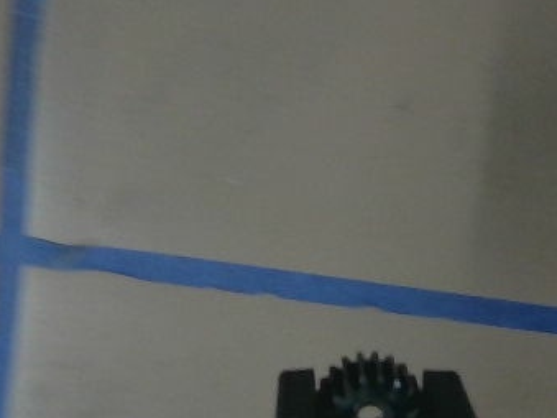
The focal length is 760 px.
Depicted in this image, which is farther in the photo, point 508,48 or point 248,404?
point 248,404

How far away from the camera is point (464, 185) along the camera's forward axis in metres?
0.264

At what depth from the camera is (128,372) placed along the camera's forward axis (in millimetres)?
275

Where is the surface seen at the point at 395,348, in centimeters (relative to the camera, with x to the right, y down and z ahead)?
(4.1, 4.9, 27.4)

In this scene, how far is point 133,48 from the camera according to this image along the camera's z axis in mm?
254

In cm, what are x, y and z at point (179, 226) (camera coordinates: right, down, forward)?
(-3.4, 0.6, 26.5)

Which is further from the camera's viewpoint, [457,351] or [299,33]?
[457,351]

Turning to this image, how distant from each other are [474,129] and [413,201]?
0.107ft

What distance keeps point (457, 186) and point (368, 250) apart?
0.038m

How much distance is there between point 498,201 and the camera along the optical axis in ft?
0.869

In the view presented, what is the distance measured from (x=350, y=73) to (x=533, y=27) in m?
0.064

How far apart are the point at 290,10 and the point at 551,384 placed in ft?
0.532

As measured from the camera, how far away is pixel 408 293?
0.271m

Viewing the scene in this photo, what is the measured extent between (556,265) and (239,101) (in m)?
0.126

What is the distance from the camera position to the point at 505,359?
10.85 inches

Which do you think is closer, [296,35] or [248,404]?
[296,35]

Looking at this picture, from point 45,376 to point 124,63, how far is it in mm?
112

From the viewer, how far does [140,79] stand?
256 millimetres

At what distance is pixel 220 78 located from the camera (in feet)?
0.839

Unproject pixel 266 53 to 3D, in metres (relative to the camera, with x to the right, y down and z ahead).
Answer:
(-0.004, -0.052, 0.254)

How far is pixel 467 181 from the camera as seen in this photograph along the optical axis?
26.3 centimetres
